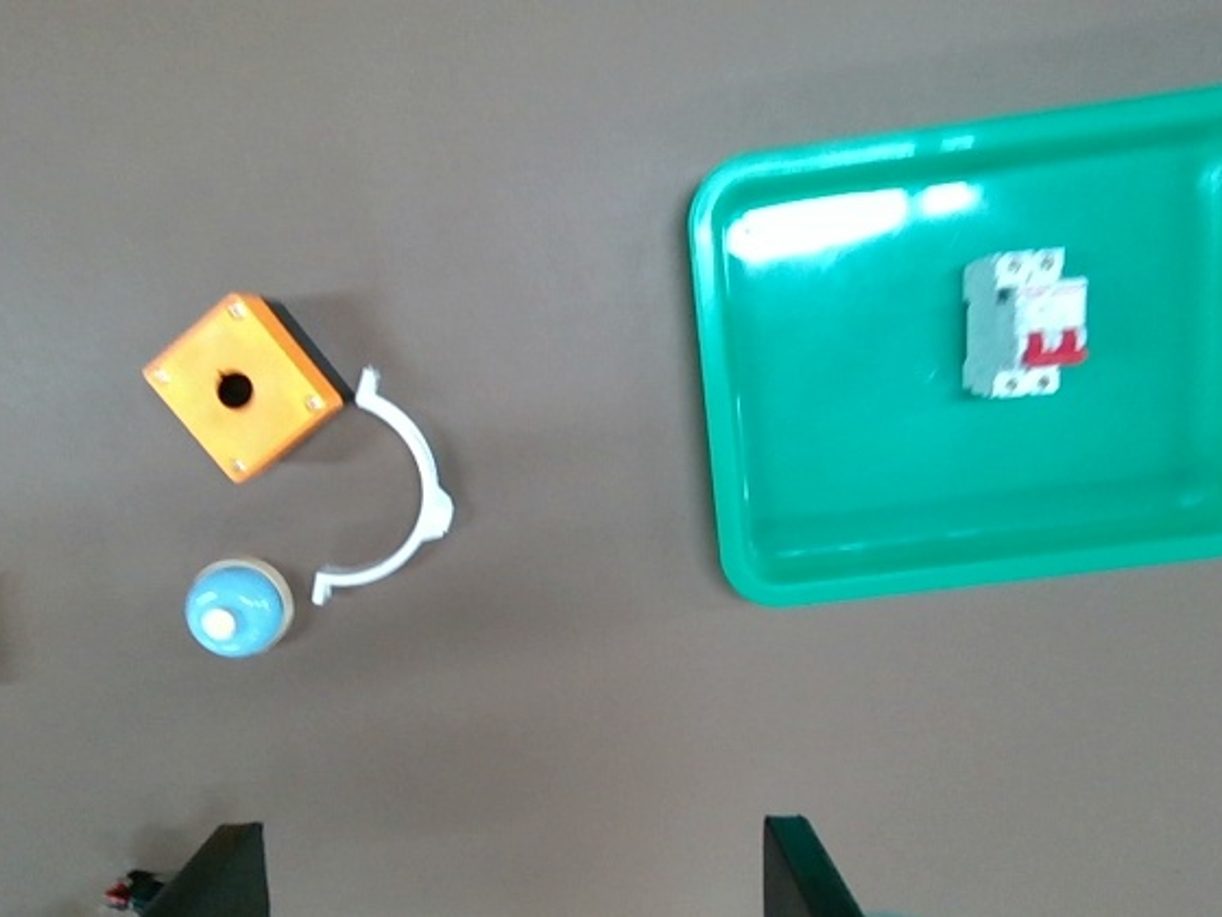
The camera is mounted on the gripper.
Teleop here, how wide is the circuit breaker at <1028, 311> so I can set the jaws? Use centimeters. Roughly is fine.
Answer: 6 centimeters
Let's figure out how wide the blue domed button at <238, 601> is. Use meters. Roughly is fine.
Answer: 0.06 meters
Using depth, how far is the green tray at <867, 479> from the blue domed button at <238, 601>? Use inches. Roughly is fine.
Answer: 16 inches
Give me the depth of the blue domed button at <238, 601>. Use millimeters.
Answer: 523 millimeters
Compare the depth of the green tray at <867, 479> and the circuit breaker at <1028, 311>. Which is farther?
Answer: the green tray
